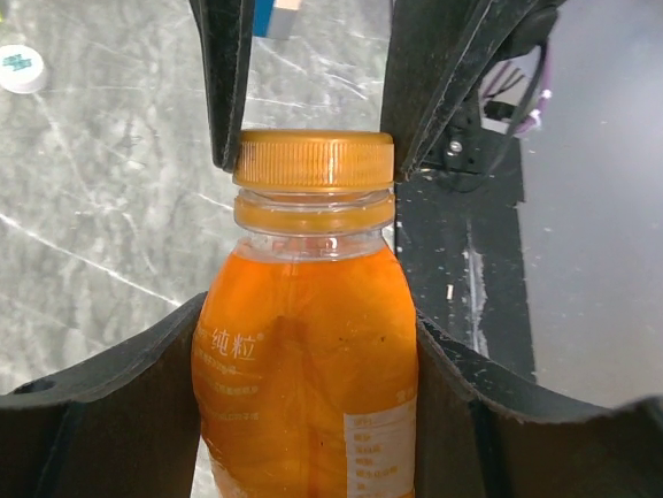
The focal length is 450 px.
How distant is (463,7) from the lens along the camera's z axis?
3.25 inches

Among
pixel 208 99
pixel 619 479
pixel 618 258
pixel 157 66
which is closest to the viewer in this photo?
pixel 619 479

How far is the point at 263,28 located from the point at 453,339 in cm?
33.7

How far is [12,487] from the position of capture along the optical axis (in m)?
0.035

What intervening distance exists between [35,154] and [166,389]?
0.931 feet

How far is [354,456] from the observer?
10.1 cm

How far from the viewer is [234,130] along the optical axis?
9.6 cm

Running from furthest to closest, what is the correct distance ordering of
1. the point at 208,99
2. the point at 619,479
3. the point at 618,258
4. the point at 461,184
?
the point at 618,258
the point at 461,184
the point at 208,99
the point at 619,479

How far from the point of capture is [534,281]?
1.231 feet

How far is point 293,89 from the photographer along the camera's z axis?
0.366 metres

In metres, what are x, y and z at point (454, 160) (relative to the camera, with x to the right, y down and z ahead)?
(0.103, -0.074, 0.380)

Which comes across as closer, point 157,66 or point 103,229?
point 103,229

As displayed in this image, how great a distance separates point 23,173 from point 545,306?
1.297ft

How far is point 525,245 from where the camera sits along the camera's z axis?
38.4cm

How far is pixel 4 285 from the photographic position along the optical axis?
261 millimetres

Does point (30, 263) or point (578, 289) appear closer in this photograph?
point (30, 263)

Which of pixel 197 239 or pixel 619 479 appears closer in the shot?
pixel 619 479

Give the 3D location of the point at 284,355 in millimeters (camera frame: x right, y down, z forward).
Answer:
(-10, 23, 98)

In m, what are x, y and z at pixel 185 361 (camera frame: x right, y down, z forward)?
(-0.030, 0.023, 0.090)

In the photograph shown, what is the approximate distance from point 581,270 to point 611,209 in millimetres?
82

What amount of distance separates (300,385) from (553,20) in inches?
12.24

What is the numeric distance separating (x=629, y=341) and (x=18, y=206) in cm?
47.9

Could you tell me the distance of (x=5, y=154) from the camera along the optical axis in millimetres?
284
